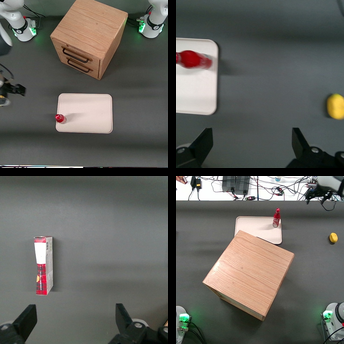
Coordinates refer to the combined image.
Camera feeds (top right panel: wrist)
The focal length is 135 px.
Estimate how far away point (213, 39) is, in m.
0.463
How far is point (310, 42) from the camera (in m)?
0.460
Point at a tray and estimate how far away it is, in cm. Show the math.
Position in the image: (181, 95)
Opposite edges: (179, 112), (182, 38)
Size in pixels = sqrt((182 - 179)**2 + (112 - 38)**2) = 74 px
True size ~ 26.7 cm
Depth = focal length * true size / size in pixels = 135 * 26.7 / 74 = 48.7 cm
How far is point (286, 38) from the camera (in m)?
0.459
